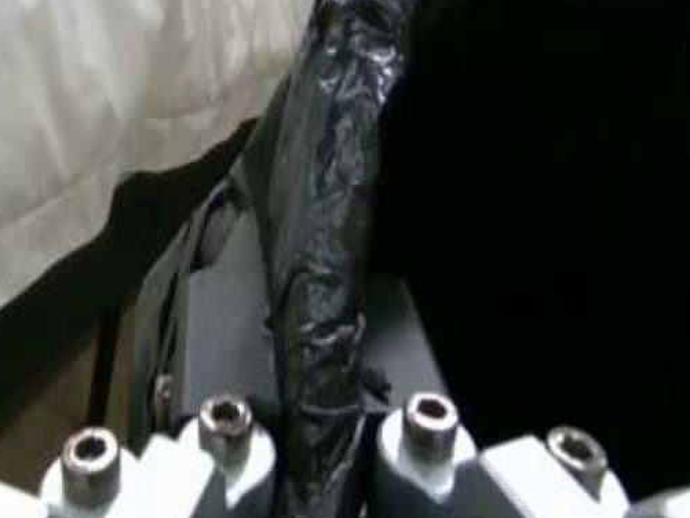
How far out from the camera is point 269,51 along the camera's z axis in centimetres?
83.5

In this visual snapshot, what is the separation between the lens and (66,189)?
1.394 ft

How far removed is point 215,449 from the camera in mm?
88

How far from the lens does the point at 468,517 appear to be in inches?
3.29

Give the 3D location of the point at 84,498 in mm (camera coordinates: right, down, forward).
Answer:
(-33, 23, 80)

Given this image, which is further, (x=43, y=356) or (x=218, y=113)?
(x=218, y=113)

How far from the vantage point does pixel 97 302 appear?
661 mm

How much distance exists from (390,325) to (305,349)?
23 millimetres

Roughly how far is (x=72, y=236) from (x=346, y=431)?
407 mm

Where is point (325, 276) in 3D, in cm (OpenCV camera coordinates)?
(-0.3, 0.2, 9.9)

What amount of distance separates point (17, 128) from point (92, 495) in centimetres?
31.6

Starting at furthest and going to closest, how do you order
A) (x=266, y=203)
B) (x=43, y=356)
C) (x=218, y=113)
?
(x=218, y=113), (x=43, y=356), (x=266, y=203)

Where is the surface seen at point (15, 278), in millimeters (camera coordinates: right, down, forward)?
(-206, 9, 391)

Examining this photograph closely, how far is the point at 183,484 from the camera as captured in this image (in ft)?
0.256

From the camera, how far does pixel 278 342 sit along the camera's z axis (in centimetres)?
10.0

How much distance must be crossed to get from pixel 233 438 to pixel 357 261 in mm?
28

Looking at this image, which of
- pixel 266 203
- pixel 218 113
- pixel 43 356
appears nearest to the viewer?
pixel 266 203

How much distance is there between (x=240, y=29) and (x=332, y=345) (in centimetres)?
66.2

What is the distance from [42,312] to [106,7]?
224 mm

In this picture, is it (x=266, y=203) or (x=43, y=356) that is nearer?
(x=266, y=203)

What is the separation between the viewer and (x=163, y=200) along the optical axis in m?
0.780

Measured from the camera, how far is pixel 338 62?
109 millimetres
